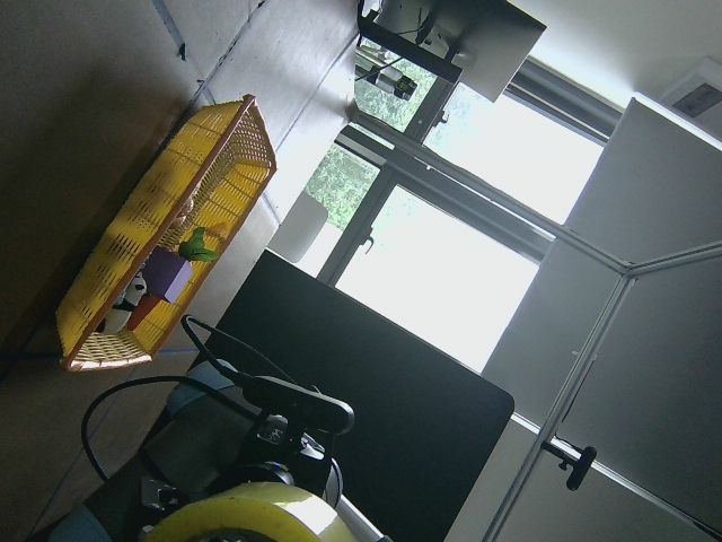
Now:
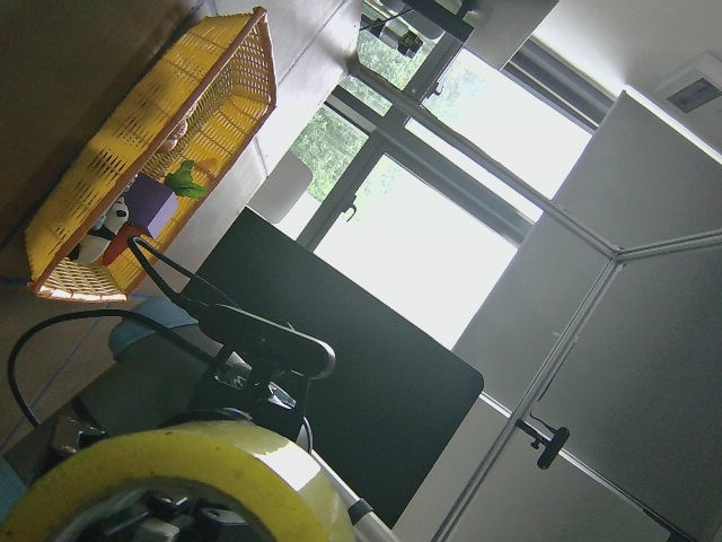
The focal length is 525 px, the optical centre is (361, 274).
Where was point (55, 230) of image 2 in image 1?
[82, 310]
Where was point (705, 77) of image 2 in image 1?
[707, 82]
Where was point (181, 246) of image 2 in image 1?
[201, 302]
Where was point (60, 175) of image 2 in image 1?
[83, 260]
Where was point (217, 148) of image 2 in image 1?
[225, 213]
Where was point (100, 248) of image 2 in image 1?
[124, 319]
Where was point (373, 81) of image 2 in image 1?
[373, 126]
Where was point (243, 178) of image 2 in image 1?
[255, 231]
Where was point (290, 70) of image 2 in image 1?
[291, 129]
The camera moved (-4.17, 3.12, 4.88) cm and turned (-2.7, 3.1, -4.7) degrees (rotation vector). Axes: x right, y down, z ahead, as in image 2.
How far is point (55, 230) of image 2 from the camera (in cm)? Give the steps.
In image 1: (82, 310)
Lens distortion: small
With the camera's turn undone = (82, 310) rotated by (2.7, -3.1, 4.7) degrees = (44, 261)
Disparity in y = 261 − 230 = 31 px
Pixels from centre = 261 − 274 = -13 px
Depth = (focal length × move down − pixels from centre × move ahead) ÷ disparity = (525 × 3.12 − (-13) × 4.88) ÷ 31 = (1638 − (-63.44)) ÷ 31 = 1701.44 ÷ 31 = 54.9 cm
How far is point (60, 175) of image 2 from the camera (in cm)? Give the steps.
In image 1: (83, 260)
Lens distortion: small
With the camera's turn undone = (83, 260) rotated by (2.7, -3.1, 4.7) degrees = (48, 210)
Disparity in y = 210 − 175 = 35 px
Pixels from centre = 210 − 274 = -64 px
Depth = (focal length × move down − pixels from centre × move ahead) ÷ disparity = (525 × 3.12 − (-64) × 4.88) ÷ 35 = (1638 − (-312.32)) ÷ 35 = 1950.32 ÷ 35 = 55.7 cm
